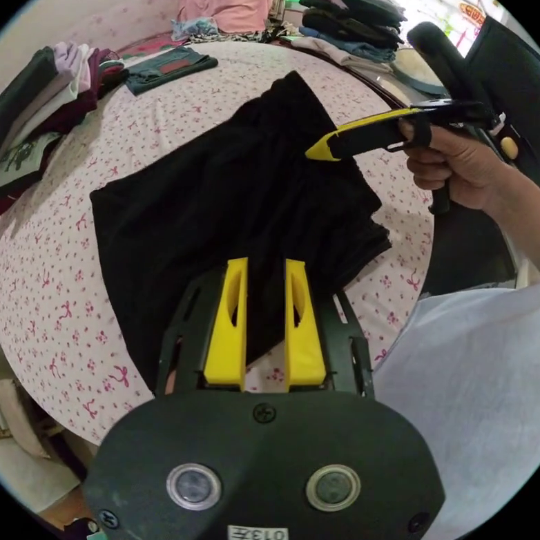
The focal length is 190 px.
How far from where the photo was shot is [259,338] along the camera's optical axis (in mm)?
226

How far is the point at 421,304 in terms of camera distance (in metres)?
0.27

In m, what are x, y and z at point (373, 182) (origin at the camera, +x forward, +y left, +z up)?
(0.326, -0.203, 0.169)

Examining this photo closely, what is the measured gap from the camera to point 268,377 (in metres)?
0.23

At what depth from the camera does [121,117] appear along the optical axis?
0.33 meters

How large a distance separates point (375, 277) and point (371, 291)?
0.075ft

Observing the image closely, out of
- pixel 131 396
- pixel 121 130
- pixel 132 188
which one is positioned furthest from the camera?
pixel 121 130

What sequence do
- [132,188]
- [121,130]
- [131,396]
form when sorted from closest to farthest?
[131,396] < [132,188] < [121,130]

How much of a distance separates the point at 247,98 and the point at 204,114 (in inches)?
4.89

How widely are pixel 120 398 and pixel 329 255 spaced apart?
1.200ft

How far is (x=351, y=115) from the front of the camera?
1.275 ft

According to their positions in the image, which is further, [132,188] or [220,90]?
[220,90]

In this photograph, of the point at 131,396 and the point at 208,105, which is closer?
the point at 131,396

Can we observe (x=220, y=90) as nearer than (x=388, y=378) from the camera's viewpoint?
No

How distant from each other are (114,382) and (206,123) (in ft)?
1.64

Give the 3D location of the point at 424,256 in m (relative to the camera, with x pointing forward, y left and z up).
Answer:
(0.298, -0.290, 0.023)

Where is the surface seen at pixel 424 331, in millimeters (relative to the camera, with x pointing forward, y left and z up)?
(230, -232, -94)

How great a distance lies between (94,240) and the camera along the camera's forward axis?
0.24 metres

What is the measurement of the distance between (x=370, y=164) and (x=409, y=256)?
0.673ft

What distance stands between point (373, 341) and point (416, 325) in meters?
0.08

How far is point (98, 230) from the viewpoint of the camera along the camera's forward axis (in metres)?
0.24

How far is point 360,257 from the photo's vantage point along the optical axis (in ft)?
0.89

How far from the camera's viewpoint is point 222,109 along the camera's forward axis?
34.7 cm
